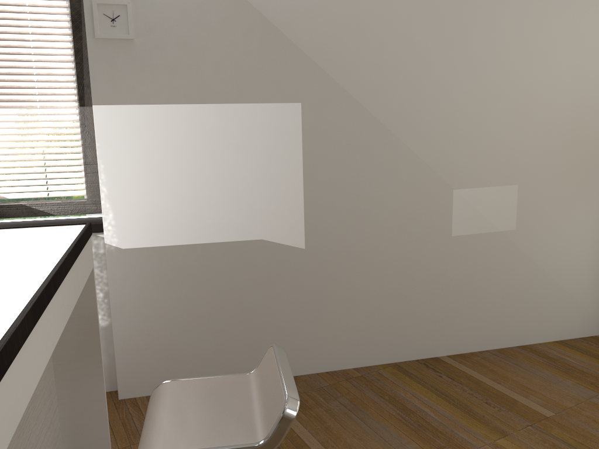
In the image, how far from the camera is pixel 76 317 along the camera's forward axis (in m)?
2.29

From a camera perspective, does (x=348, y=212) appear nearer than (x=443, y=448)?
No

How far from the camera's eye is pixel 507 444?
8.29 feet

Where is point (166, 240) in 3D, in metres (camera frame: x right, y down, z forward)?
(-0.73, 0.09, 2.86)

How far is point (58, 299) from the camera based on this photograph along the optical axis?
5.07 feet

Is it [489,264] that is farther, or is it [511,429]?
[489,264]

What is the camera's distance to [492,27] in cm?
309

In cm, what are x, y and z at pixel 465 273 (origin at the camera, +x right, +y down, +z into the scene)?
(108, 32, 338)

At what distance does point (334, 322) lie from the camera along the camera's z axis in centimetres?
321

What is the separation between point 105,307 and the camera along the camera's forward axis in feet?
9.70

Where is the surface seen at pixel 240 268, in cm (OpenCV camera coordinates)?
(-34, 25, 299)

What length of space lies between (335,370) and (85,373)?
154 centimetres

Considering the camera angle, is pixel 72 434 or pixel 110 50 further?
pixel 110 50

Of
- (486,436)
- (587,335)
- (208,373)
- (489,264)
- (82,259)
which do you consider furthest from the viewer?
(587,335)

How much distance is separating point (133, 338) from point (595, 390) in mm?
2671

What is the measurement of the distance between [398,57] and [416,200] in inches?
33.6

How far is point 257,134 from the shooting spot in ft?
9.42

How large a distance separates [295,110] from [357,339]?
4.81 ft

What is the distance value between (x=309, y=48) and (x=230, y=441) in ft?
7.07

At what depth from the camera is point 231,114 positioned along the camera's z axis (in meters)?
2.81

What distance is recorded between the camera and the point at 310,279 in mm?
3117

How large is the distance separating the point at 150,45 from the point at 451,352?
264 centimetres

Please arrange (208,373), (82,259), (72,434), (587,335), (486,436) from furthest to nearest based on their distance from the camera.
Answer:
(587,335) > (208,373) > (486,436) > (72,434) > (82,259)
